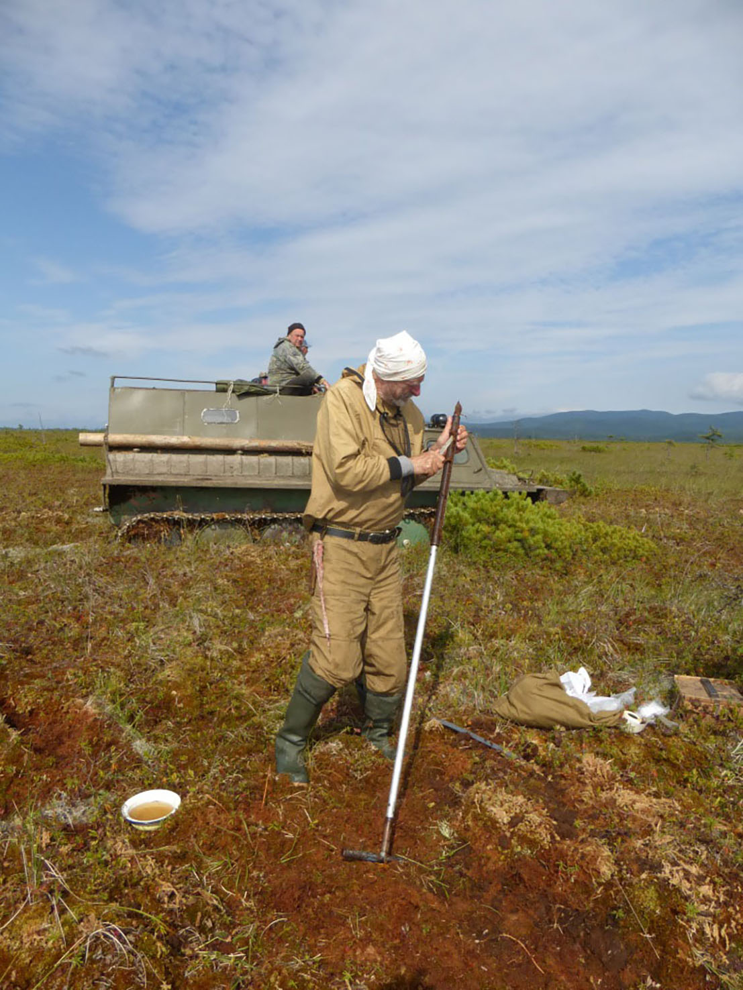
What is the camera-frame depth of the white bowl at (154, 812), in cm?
329.1
